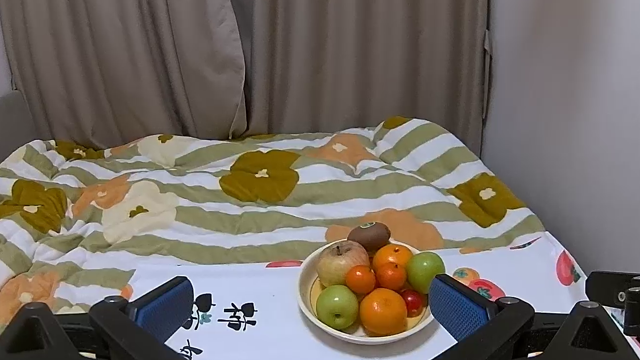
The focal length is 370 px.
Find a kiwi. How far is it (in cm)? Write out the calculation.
Pixel: (368, 236)
Opposite edges: (357, 226), (385, 244)
Apparent span = sqrt((385 - 357)**2 + (244 - 226)**2) = 33 px
Physical span ~ 4.9 cm
Depth = focal length * physical span / apparent span = 370 * 4.9 / 33 = 54.9 cm
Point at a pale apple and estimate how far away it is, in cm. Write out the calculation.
Pixel: (342, 262)
Opposite edges: (318, 277), (363, 247)
Apparent span = sqrt((363 - 318)**2 + (277 - 247)**2) = 54 px
Physical span ~ 7.2 cm
Depth = focal length * physical span / apparent span = 370 * 7.2 / 54 = 49.3 cm
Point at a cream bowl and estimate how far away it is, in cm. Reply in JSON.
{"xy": [368, 336], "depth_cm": 43.1}
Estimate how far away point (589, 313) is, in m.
0.078
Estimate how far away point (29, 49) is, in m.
1.213
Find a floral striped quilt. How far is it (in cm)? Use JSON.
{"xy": [227, 194], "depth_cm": 110.7}
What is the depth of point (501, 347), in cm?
7.3
